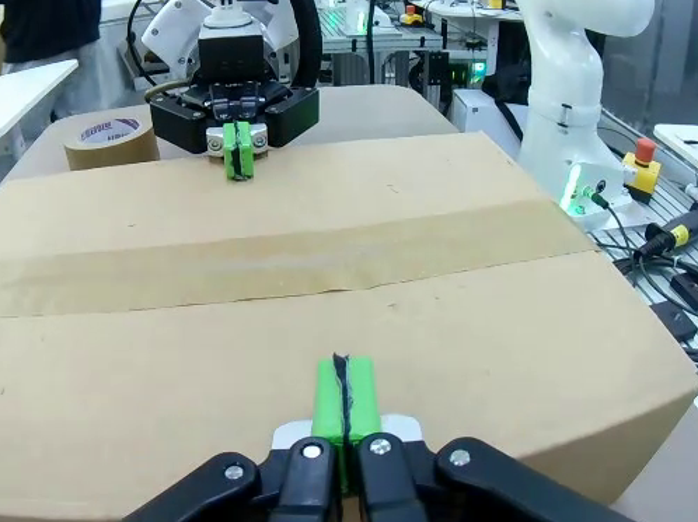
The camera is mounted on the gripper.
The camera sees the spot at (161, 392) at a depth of 16.5 centimeters.
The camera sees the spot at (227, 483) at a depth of 9.4 centimeters.
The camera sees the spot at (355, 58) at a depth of 212.1 centimeters.
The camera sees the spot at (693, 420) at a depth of 26.9 centimeters.
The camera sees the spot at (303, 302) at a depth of 20.7 centimeters.
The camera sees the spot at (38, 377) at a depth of 16.5 centimeters.
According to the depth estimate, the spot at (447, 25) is 230.6 centimeters from the camera.
